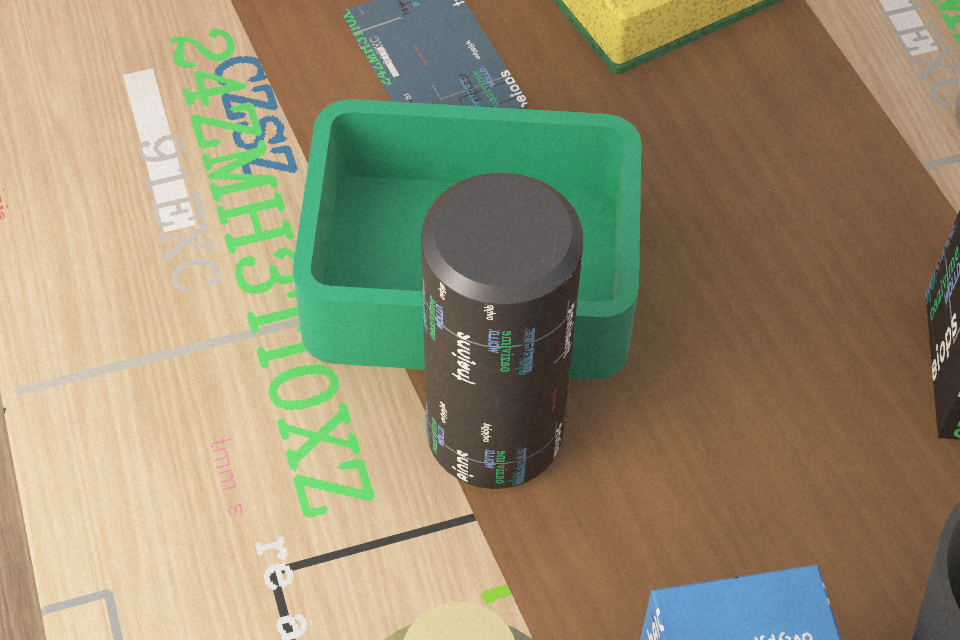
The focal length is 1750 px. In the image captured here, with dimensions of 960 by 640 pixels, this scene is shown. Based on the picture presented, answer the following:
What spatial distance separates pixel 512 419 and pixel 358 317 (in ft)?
0.273

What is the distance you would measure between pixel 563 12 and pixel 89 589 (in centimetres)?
33.8

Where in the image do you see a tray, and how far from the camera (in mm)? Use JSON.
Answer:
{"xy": [391, 197], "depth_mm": 737}

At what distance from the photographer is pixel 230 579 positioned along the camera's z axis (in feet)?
2.114

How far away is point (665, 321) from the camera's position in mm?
708

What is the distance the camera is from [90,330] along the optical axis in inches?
27.68

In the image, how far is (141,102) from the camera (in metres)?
0.768

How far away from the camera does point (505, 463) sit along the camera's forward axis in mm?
644

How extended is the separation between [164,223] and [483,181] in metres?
0.205

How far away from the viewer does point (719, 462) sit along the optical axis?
673 millimetres

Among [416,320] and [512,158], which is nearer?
[416,320]

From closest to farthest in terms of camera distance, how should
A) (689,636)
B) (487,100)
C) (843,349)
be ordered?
(689,636) < (843,349) < (487,100)

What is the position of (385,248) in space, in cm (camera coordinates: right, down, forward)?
(-3.9, -3.0, 72.3)

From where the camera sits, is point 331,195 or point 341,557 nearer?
point 341,557

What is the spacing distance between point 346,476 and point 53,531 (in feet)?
0.365

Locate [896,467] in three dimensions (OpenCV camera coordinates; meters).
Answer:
(0.160, 0.057, 0.673)

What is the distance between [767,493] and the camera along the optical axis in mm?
666

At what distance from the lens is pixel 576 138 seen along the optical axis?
71.3 cm
